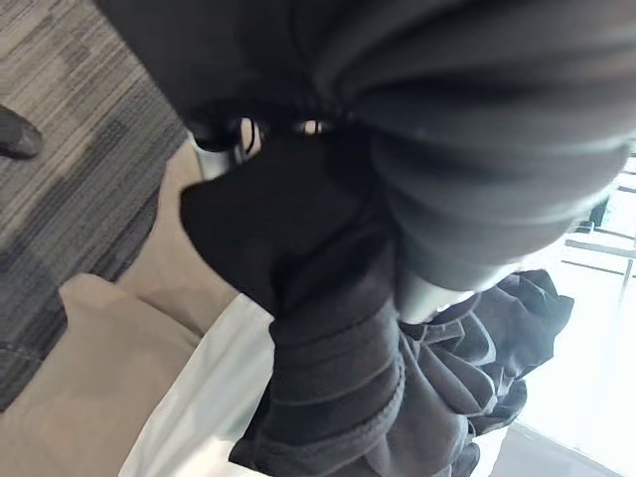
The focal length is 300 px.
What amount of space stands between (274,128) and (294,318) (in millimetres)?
51

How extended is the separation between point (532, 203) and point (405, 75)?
33 millimetres

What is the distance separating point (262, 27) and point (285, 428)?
4.10 inches

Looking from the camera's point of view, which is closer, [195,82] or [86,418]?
[195,82]

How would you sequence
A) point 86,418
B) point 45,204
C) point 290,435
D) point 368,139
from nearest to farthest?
point 368,139 < point 290,435 < point 86,418 < point 45,204

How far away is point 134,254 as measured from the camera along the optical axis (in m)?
0.60

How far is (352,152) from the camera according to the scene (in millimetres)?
72

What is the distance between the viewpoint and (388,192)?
0.223 feet

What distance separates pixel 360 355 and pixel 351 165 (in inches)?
2.15

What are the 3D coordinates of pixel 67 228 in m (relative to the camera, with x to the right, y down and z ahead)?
(-0.448, -0.036, 0.521)

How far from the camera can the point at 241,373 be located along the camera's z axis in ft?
0.69

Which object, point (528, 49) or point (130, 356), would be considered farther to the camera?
point (130, 356)

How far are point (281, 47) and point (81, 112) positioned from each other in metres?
0.63

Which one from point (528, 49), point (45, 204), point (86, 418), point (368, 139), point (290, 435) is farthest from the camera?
point (45, 204)

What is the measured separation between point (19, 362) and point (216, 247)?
67.8 centimetres

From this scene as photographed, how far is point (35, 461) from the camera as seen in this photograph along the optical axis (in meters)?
0.28

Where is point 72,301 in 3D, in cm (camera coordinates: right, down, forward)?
(-30.9, 6.4, 36.7)

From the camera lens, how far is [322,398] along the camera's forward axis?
0.295 ft

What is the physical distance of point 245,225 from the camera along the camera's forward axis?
0.08 metres

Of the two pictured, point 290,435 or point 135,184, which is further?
point 135,184

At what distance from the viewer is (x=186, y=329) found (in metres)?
0.28

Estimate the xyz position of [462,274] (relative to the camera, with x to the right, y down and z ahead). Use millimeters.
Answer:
(33, 6, 73)

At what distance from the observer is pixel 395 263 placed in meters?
0.08
